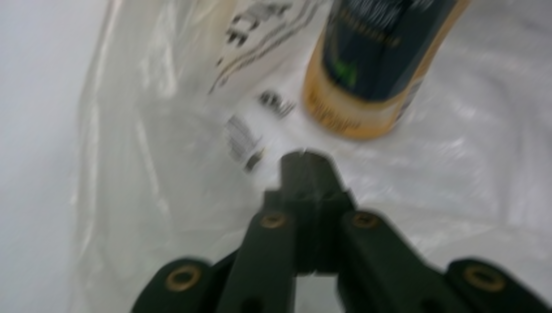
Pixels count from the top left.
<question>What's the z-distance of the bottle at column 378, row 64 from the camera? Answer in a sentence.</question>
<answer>The bottle at column 378, row 64 is at a depth of 123 mm.</answer>
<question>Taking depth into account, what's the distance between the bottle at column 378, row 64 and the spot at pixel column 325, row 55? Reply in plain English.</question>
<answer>Straight-line distance, the bottle at column 378, row 64 to the spot at pixel column 325, row 55: 28 mm.</answer>
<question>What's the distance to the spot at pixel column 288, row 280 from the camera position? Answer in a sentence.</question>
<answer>From where the picture was taken, the spot at pixel column 288, row 280 is about 54 mm away.</answer>
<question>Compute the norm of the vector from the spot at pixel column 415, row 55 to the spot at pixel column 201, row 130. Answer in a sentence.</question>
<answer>The spot at pixel column 415, row 55 and the spot at pixel column 201, row 130 are 107 mm apart.</answer>
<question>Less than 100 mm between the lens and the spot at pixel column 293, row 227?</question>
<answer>Yes</answer>
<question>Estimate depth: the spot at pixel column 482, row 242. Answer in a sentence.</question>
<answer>The camera sees the spot at pixel column 482, row 242 at a depth of 141 mm.</answer>
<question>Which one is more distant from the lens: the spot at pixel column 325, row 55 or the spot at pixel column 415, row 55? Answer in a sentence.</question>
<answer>Of the spot at pixel column 325, row 55 and the spot at pixel column 415, row 55, the camera is farther from the spot at pixel column 325, row 55.</answer>
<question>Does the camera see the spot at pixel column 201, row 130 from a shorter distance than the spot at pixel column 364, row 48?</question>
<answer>No</answer>
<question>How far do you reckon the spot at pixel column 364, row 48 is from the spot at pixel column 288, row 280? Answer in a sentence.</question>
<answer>From the spot at pixel column 364, row 48 to the spot at pixel column 288, row 280 it is 103 mm.</answer>
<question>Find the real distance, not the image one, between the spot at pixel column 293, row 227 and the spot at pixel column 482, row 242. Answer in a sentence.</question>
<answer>The Euclidean distance from the spot at pixel column 293, row 227 to the spot at pixel column 482, row 242 measures 126 mm.</answer>
